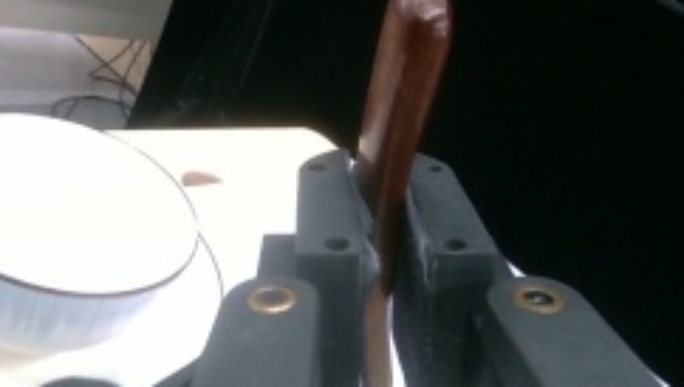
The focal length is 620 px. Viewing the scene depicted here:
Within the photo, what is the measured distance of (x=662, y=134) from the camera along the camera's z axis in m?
1.186

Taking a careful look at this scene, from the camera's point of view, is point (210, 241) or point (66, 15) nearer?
point (210, 241)

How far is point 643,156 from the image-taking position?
1212mm

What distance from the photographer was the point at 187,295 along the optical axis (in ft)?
1.025

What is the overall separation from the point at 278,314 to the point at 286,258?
0.055 feet

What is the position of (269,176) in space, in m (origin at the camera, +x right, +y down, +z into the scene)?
(-0.067, -0.016, 0.565)

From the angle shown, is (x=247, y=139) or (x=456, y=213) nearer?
(x=456, y=213)

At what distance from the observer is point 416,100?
3.13 inches

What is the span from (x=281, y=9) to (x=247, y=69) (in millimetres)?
187

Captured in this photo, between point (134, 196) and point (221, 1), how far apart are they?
1215mm

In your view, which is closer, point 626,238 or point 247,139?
point 247,139

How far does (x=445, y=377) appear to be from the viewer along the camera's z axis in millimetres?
81

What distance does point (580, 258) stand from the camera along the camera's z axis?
129.3cm

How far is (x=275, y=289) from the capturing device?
7.0cm

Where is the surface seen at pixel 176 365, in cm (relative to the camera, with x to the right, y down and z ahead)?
(-7.5, 7.8, 27.8)

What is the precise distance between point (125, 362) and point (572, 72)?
3.843 feet

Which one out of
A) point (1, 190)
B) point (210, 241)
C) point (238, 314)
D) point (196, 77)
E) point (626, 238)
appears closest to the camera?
point (238, 314)

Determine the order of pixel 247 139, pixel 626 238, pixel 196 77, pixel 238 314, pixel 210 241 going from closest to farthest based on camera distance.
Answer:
1. pixel 238 314
2. pixel 210 241
3. pixel 247 139
4. pixel 626 238
5. pixel 196 77

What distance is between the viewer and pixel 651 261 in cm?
123.3

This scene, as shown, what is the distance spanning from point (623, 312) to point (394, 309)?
1314 mm

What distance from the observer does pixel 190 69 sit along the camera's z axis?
147.8 cm

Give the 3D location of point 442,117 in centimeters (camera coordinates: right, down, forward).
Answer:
(22.7, -17.5, 140.9)

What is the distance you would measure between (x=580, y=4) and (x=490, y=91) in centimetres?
24.8
